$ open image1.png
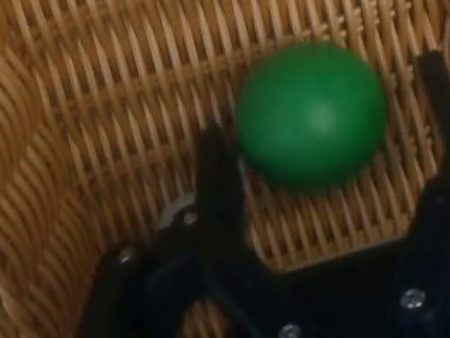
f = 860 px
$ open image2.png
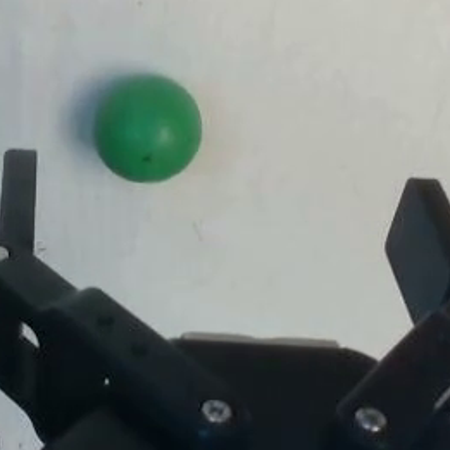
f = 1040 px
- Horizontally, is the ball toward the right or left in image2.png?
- left
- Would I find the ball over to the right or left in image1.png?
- right
